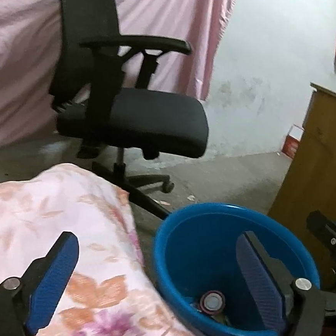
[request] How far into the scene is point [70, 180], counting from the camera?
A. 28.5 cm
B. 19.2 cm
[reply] A
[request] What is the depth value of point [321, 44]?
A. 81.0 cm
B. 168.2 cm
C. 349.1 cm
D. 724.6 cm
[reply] B
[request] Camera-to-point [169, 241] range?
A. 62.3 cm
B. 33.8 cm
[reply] B
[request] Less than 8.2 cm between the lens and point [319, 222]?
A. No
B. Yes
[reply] A
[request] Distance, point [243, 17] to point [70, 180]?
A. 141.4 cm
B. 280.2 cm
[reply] A
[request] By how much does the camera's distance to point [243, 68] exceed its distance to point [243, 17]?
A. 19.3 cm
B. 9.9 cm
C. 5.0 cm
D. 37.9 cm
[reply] A
